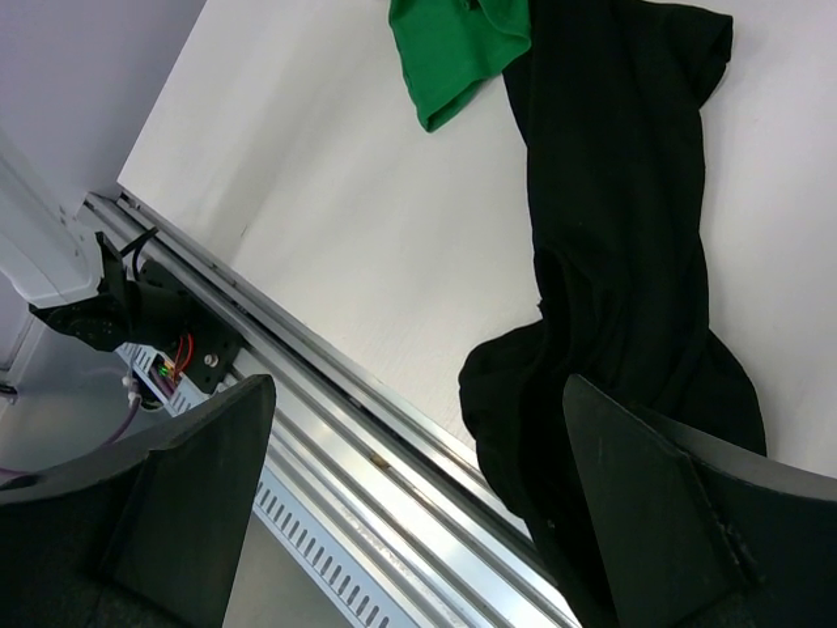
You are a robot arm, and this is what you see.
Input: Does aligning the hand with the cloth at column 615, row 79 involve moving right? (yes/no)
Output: Yes
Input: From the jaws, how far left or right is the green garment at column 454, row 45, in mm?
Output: Right 29 mm
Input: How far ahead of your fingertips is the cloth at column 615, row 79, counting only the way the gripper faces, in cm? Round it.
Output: About 27 cm
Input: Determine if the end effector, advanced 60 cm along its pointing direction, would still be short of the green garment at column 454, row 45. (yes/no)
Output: No
